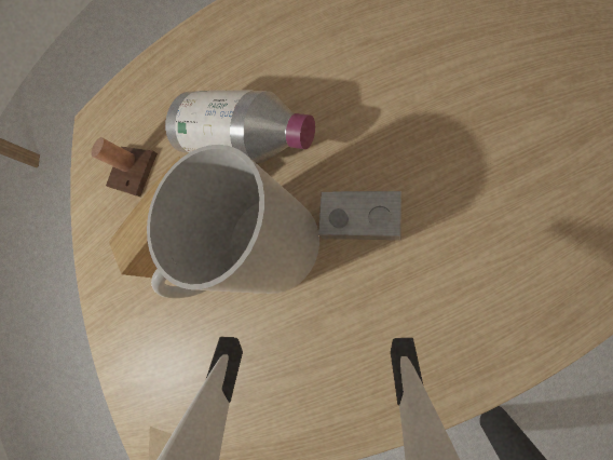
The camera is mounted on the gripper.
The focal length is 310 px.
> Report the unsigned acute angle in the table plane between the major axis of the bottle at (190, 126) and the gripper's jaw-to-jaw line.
about 17°
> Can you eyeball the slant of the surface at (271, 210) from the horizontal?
about 90°
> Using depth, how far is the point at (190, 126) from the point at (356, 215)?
about 16.9 centimeters
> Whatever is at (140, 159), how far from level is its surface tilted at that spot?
about 0°
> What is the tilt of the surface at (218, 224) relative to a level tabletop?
about 90°
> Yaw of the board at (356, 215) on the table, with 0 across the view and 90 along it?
about 4°
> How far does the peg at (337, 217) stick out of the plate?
about 0.7 centimeters
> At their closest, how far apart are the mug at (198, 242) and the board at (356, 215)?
about 0.4 centimeters
